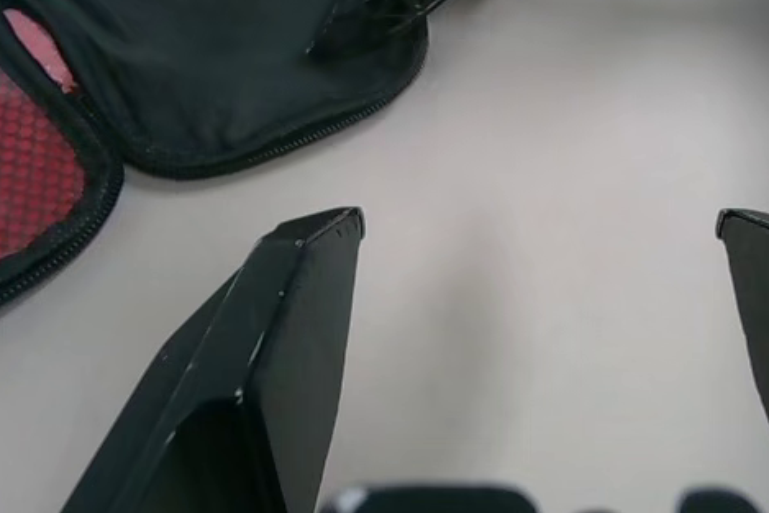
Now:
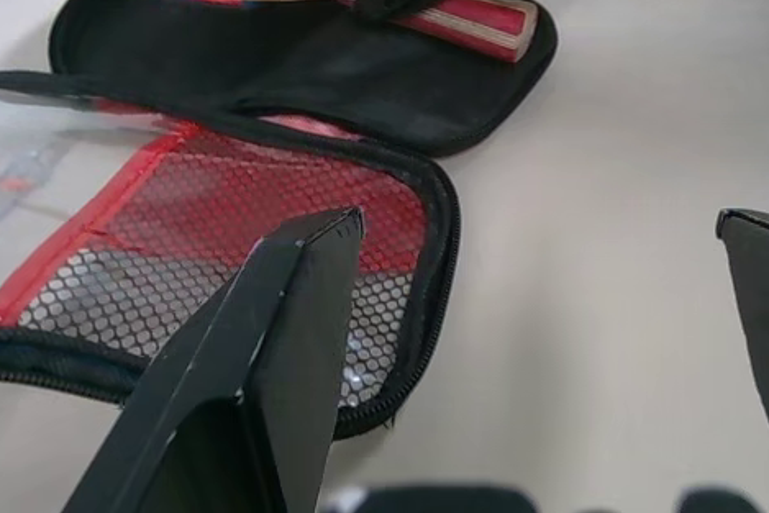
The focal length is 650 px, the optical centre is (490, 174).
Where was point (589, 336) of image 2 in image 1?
[451, 146]
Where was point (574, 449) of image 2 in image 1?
[423, 228]
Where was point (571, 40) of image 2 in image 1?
out of view
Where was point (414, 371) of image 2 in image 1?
[286, 150]
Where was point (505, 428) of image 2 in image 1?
[365, 206]
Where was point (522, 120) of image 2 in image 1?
out of view
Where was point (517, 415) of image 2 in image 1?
[376, 198]
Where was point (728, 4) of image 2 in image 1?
out of view
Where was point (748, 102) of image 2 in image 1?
out of view
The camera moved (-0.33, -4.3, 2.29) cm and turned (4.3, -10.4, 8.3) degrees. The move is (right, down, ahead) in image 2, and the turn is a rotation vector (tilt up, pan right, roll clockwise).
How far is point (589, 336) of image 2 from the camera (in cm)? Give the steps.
Match in image 1: (451, 146)
Lens distortion: small
With the camera's turn undone = (451, 146) rotated by (-4.3, 10.4, -8.3) degrees = (569, 192)
Parallax in y = 192 - 336 = -144 px
Pixels from centre = 192 - 174 = 18 px
Depth = (focal length * move down - pixels from centre * move ahead) / parallax = (650 * (-4.3) - 18 * 2.29) / (-144) = (-2795 - 41.22) / (-144) = -2836.22 / (-144) = 19.7 cm
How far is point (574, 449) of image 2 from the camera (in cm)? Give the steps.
Match in image 1: (423, 228)
Lens distortion: small
With the camera's turn undone = (423, 228) rotated by (-4.3, 10.4, -8.3) degrees = (553, 278)
Parallax in y = 278 - 449 = -171 px
Pixels from centre = 278 - 174 = 104 px
Depth = (focal length * move down - pixels from centre * move ahead) / parallax = (650 * (-4.3) - 104 * 2.29) / (-171) = (-2795 - 238.16) / (-171) = -3033.16 / (-171) = 17.7 cm
